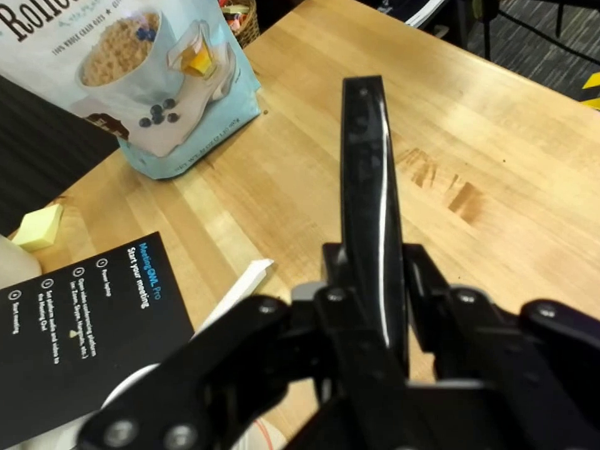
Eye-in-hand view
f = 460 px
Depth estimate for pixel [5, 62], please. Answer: About 0.336 meters
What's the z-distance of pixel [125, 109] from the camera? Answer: About 0.386 meters
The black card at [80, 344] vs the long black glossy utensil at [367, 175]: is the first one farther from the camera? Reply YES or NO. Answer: YES
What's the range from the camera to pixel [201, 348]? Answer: About 0.101 meters
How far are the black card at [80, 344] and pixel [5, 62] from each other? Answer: About 0.223 meters
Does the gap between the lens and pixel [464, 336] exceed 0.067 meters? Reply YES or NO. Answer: YES
